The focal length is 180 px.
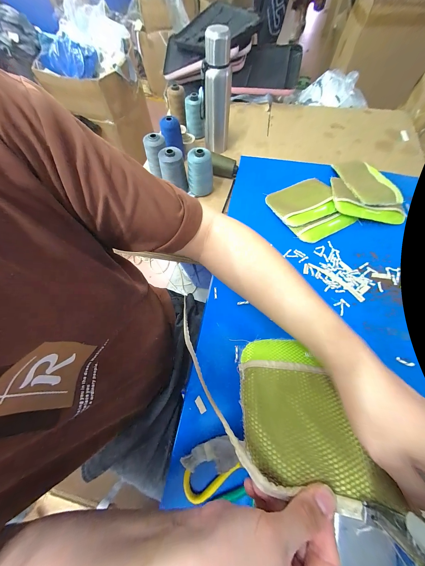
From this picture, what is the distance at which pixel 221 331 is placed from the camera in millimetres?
391

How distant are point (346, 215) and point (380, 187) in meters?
0.155

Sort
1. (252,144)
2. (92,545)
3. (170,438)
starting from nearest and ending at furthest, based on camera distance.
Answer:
(92,545) < (170,438) < (252,144)

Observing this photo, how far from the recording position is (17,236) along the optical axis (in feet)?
0.469

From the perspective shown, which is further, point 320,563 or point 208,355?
point 208,355

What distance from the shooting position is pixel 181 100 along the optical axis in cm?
62.2

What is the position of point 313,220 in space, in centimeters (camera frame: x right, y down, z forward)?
(26.7, -16.4, 48.3)

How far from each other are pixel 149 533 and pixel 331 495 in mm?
157

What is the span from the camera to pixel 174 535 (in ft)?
0.479

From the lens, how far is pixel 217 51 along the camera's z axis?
1.546 ft

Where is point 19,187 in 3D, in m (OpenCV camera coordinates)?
(-0.145, -0.072, 0.138)

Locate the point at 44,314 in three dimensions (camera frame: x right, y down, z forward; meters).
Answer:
(-0.156, 0.029, 0.170)

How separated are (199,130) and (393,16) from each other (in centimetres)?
161.6

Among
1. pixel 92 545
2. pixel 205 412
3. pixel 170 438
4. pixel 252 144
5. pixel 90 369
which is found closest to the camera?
pixel 92 545

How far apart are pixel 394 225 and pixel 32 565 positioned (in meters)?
0.821

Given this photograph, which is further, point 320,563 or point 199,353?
point 199,353

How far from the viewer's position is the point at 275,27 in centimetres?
171.0

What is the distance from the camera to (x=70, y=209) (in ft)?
0.554

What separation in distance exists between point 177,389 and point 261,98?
3.625 feet

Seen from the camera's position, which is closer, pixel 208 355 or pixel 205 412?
pixel 205 412

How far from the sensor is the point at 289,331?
0.216 meters

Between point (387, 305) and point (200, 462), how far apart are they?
480mm

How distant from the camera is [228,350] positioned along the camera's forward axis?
371mm
